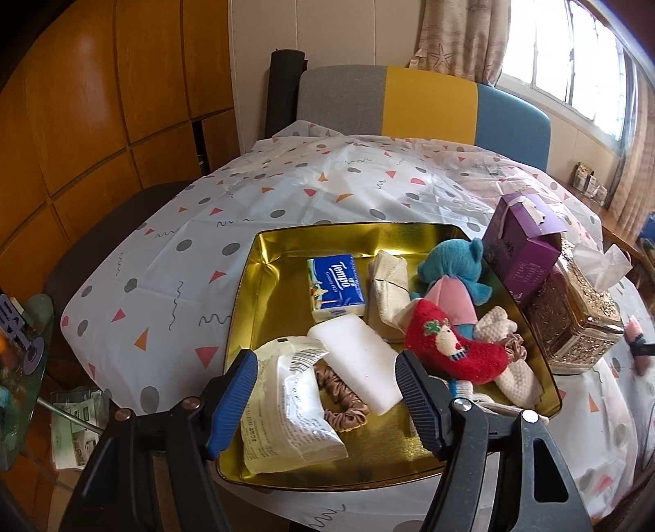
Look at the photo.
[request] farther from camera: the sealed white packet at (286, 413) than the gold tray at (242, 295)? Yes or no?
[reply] No.
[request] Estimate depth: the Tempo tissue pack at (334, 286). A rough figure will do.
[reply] The camera is 26 cm from the Tempo tissue pack at (334, 286).
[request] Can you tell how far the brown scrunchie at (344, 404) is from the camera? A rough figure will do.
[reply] Looks like 19 cm.
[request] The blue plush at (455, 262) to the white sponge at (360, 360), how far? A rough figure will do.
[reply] Looks like 15 cm.
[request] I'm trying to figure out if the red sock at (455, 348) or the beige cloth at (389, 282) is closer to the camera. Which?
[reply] Going with the red sock.
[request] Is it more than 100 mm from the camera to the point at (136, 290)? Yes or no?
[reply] Yes.
